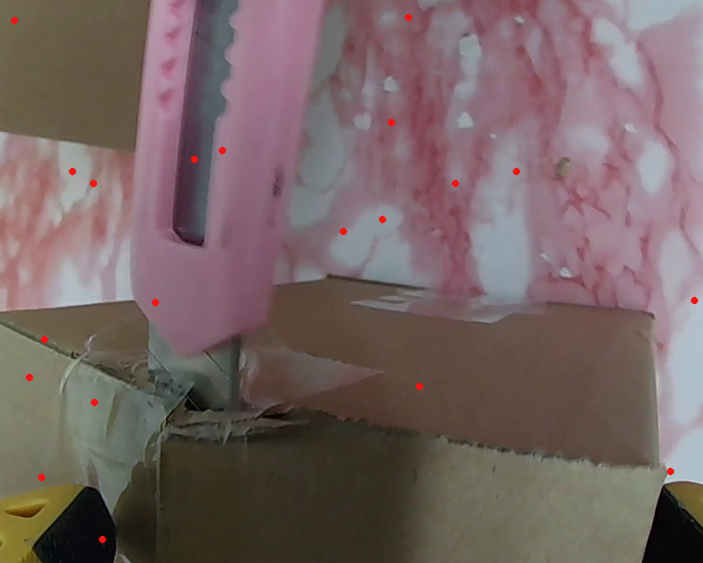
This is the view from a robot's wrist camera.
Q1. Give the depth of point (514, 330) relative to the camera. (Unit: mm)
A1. roughly 170 mm

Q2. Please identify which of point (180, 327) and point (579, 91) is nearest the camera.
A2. point (180, 327)

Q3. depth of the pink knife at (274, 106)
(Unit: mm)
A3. roughly 73 mm

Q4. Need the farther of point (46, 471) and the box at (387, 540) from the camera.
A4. point (46, 471)

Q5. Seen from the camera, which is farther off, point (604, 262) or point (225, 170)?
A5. point (604, 262)

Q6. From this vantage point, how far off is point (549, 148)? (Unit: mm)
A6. roughly 226 mm

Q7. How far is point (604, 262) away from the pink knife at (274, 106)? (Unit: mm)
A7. roughly 178 mm

